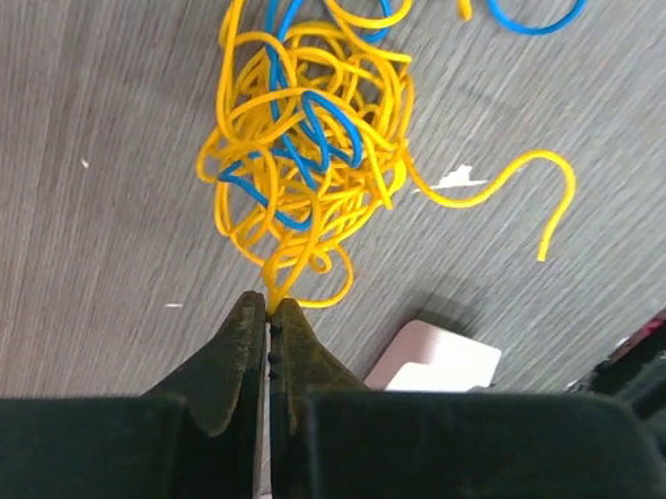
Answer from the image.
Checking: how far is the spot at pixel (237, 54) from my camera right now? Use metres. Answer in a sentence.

The camera sees the spot at pixel (237, 54) at a depth of 0.166 metres.

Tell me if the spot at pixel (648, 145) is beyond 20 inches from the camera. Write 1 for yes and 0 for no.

0

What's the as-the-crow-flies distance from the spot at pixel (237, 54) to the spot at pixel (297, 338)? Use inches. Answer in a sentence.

The straight-line distance between the spot at pixel (237, 54) and the spot at pixel (297, 338) is 3.8 inches.

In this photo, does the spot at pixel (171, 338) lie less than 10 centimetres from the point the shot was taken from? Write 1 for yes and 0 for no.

0

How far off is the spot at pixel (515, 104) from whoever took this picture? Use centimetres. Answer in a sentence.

The spot at pixel (515, 104) appears at a camera distance of 17.8 centimetres.

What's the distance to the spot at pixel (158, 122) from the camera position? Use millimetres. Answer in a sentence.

The distance from the camera to the spot at pixel (158, 122) is 181 millimetres.

